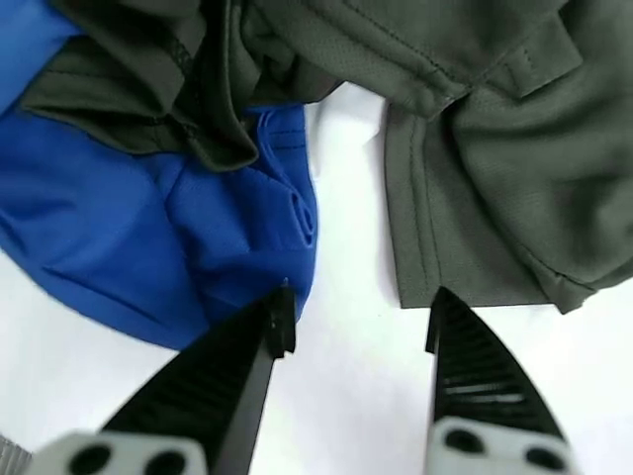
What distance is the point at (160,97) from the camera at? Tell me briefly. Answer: It's roughly 5.0 inches from the lens.
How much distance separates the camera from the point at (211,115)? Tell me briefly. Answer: About 5.7 inches from the camera.
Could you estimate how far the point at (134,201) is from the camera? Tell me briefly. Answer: 6.2 inches from the camera.
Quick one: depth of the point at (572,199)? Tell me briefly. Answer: Estimated at 5.6 inches.
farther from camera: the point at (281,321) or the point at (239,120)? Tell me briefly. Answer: It would be the point at (239,120).
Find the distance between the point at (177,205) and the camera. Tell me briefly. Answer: Looks like 6.7 inches.
